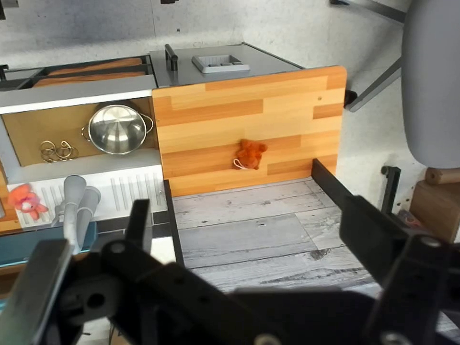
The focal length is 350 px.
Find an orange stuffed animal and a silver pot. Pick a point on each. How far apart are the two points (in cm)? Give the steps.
Orange stuffed animal: pixel (252, 153), depth ≈ 73.9 cm
Silver pot: pixel (117, 130), depth ≈ 74.6 cm
Gap across the image ≈ 28.9 cm
Depth gap = 74.6 − 73.9 = 0.7 cm
Total distance = √(gap across the image² + depth gap²) = √(28.9² + 0.7²) = 28.9 cm
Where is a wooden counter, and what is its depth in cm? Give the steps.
Pixel: (209, 101)
Opposite edges: (158, 144), (341, 119)
Apparent size = √((341 − 158)² + (144 − 119)²) = 185 px
True size ≈ 39.0 cm
Depth = focal length × true size / apparent size = 350 × 39.0 / 185 = 73.8 cm
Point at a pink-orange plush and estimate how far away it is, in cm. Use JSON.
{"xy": [26, 200], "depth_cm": 73.0}
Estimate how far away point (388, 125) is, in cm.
136.2
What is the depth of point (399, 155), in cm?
142.5
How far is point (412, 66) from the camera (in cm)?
80.2
